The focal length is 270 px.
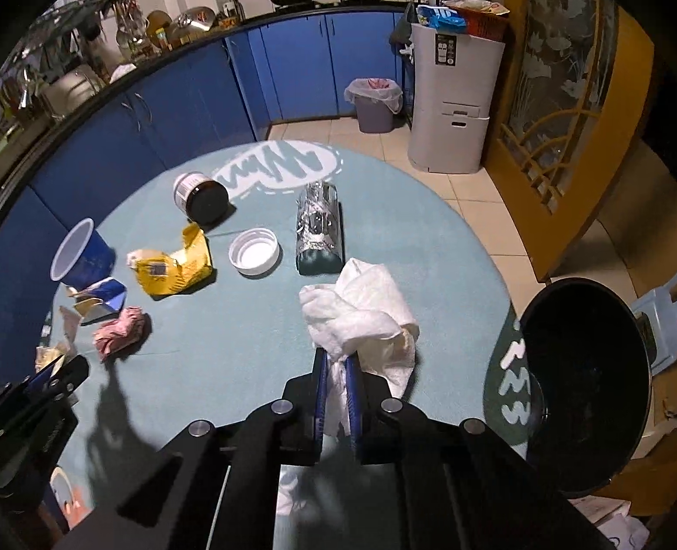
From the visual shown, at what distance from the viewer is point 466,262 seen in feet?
0.621

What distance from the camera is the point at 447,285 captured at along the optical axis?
18.0cm

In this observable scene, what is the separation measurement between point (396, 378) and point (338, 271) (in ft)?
0.306

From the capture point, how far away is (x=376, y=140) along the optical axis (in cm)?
134.3

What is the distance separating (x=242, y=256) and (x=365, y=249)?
97 mm

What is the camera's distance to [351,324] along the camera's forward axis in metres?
0.106

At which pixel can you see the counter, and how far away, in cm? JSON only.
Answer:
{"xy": [249, 331], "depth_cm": 17.5}

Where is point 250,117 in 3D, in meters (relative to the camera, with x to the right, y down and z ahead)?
(-0.476, -0.865, 1.227)

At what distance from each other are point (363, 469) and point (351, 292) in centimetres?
10.2

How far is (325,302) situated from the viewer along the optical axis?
0.116 meters

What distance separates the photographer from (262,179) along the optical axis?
0.266m

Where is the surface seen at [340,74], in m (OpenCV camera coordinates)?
(0.017, -1.188, 1.261)

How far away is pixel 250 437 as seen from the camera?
0.191 feet

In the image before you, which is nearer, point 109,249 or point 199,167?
point 109,249

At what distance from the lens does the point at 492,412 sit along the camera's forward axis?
0.130 meters

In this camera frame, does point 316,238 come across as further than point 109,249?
No

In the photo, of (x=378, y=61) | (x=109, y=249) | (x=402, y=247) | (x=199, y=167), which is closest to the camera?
(x=402, y=247)

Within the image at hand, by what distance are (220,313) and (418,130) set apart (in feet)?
3.841

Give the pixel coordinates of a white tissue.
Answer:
(362, 309)
